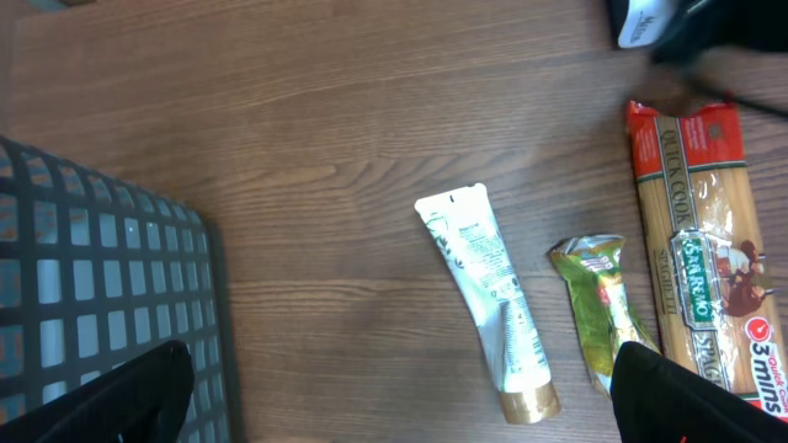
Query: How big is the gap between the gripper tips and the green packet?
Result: The green packet is located 27.5 cm from the end effector's fingertips.
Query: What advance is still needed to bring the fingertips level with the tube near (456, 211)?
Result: Counting only the direction the gripper points, the tube near (456, 211) is ahead of the jaw tips by 27.0 cm.
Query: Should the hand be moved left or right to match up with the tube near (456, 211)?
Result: Aligning the TCP with the tube near (456, 211) requires a shift to the right.
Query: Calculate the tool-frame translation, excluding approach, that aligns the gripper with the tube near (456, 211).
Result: To center the tube near (456, 211) on the tool axis, the gripper moves 5.7 cm right and 8.3 cm down.
